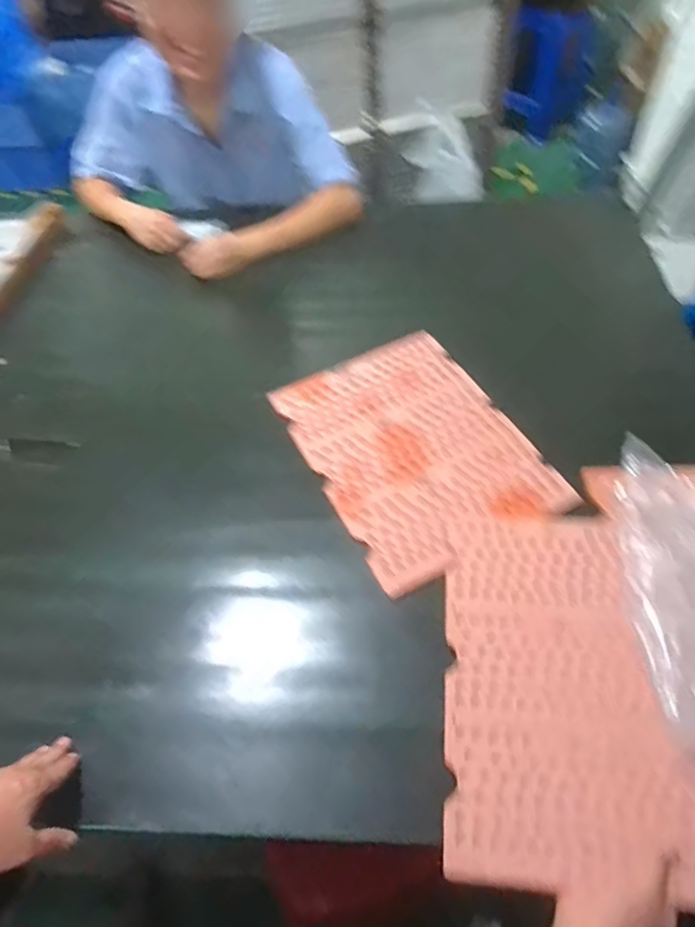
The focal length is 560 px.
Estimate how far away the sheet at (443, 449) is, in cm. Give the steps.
Endpoints: (319, 371), (440, 576)
Real size ≈ 34.3 cm
Size in pixels = √((440 − 319)² + (576 − 371)²) = 238 px
Distance from the camera = focal length × real size / size in pixels = 560 × 34.3 / 238 = 80.7 cm
